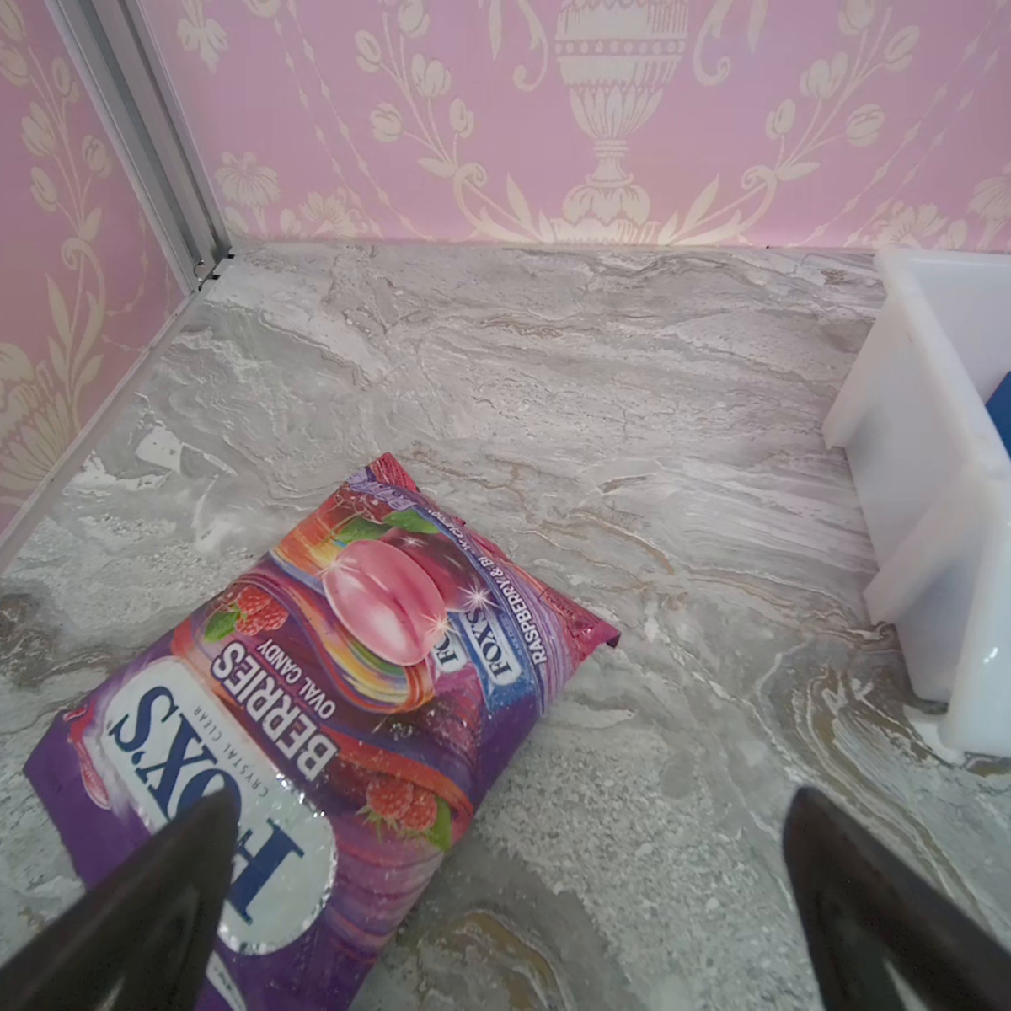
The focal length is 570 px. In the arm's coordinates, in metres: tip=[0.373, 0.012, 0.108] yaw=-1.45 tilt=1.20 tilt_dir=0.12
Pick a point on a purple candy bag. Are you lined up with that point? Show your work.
Purple candy bag: pixel (320, 683)
Where the gripper would land if lowered vertically: (511, 915)
Error right in the image ≈ -0.059 m
Error up in the image ≈ 0.053 m
Image right, in the arm's axes = (cos(yaw), sin(yaw)) = (cos(-1.45), sin(-1.45)) = (0.121, -0.993)
Image up, in the arm's axes = (-sin(yaw), cos(yaw)) = (0.993, 0.121)
Move = error right × image right + error up × image up = -0.059 × (0.121, -0.993) + 0.053 × (0.993, 0.121) = (0.045, 0.065) m
New position = tip + move = (0.373, 0.012) + (0.045, 0.065) = (0.418, 0.077) m
Distance to move = √(0.045² + 0.065²) = 0.079 m
Lined up (within 0.02 m)? 0.079 ≥ 0.02, so no
